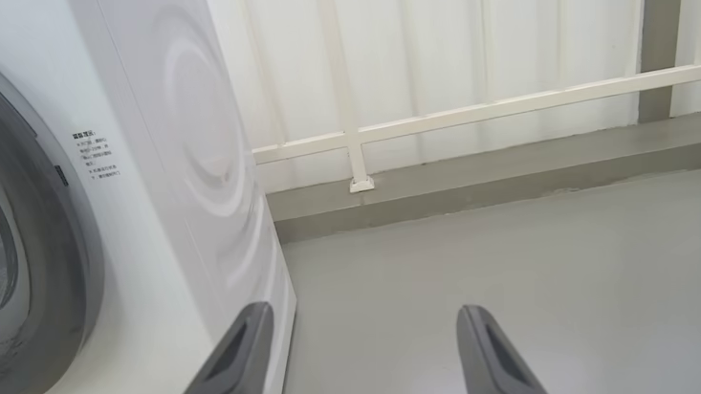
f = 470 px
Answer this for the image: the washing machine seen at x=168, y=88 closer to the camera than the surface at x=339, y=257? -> yes
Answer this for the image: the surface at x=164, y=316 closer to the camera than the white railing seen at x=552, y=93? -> yes
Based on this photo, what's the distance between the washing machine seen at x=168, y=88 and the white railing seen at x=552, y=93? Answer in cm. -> 102.1 cm
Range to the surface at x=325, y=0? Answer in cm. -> 110.3 cm
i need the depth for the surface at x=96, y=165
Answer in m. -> 0.440 m
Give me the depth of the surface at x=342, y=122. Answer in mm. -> 1198 mm
